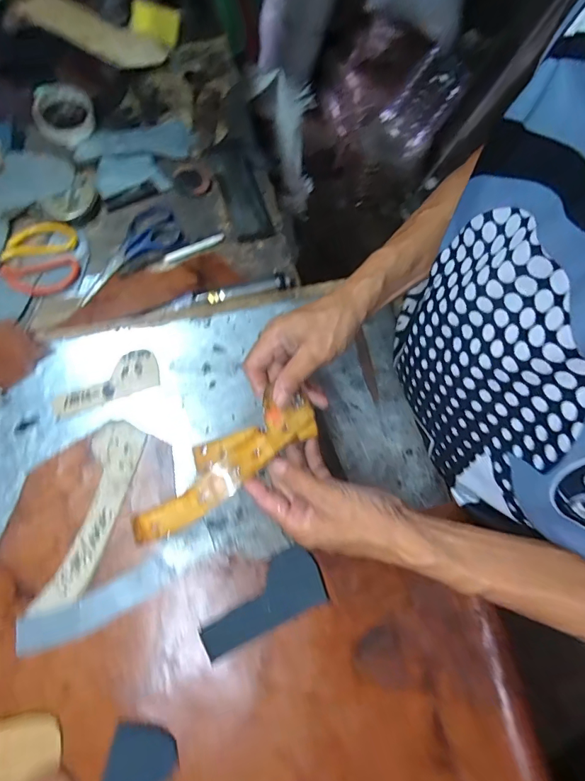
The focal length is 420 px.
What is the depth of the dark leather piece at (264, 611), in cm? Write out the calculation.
Opposite edges: (199, 634), (320, 570)
Real size parallel to the image plane ≈ 13.5 cm
Size in pixels = sqrt((320 - 199)^2 + (634 - 570)^2) = 137 px
Distance from the camera = focal length * real size / size in pixels = 420 * 13.5 / 137 = 41.4 cm
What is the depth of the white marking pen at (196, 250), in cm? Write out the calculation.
Opposite edges: (160, 264), (225, 235)
Real size parallel to the image plane ≈ 9.7 cm
Size in pixels = sqrt((225 - 160)^2 + (264 - 235)^2) = 71 px
Distance from the camera = focal length * real size / size in pixels = 420 * 9.7 / 71 = 57.4 cm
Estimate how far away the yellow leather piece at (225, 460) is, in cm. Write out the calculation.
Opposite edges: (132, 530), (309, 404)
Real size parallel to the image plane ≈ 19.7 cm
Size in pixels = sqrt((309 - 132)^2 + (530 - 404)^2) = 217 px
Distance from the camera = focal length * real size / size in pixels = 420 * 19.7 / 217 = 38.1 cm
